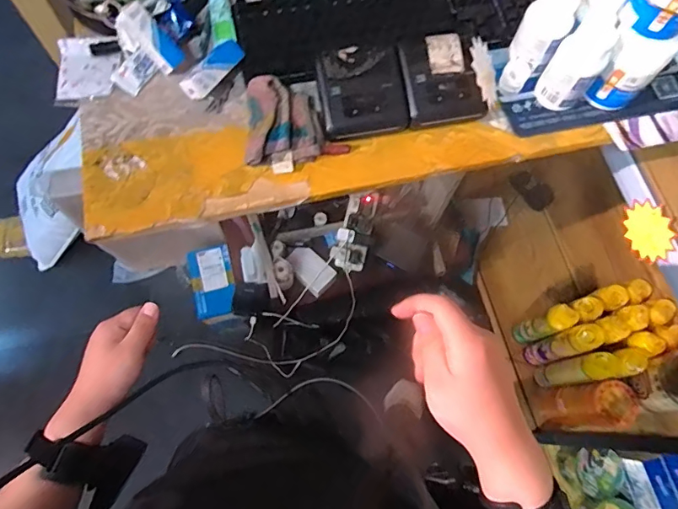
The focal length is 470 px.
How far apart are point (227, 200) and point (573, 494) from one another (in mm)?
1156

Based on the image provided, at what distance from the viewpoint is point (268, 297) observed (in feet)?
4.19

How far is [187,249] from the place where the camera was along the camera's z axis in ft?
4.88

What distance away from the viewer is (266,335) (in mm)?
1422

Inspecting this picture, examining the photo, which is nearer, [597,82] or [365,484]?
[365,484]

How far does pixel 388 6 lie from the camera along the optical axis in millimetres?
624

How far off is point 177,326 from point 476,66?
1211 mm

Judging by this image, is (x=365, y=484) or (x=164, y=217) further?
(x=164, y=217)

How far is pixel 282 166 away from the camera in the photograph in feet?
1.83

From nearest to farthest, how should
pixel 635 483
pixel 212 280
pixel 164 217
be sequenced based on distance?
pixel 164 217
pixel 635 483
pixel 212 280

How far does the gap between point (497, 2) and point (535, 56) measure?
117 mm

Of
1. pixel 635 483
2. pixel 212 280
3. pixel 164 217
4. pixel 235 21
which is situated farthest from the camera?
pixel 212 280

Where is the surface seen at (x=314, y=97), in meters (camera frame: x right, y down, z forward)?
(-0.031, -0.199, 0.592)

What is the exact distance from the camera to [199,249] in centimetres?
143.2

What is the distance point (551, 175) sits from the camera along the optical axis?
1.47m

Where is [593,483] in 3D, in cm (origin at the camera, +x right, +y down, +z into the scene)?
(62.9, 56.6, 115.6)

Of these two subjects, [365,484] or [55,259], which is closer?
[365,484]

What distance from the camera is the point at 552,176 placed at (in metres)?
1.48

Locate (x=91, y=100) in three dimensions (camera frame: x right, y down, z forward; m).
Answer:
(-0.315, -0.196, 0.595)

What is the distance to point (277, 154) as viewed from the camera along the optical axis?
0.56 meters

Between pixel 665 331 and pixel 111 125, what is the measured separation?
3.910 feet

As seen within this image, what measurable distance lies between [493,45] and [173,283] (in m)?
1.21

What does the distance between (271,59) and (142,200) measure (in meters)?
0.24
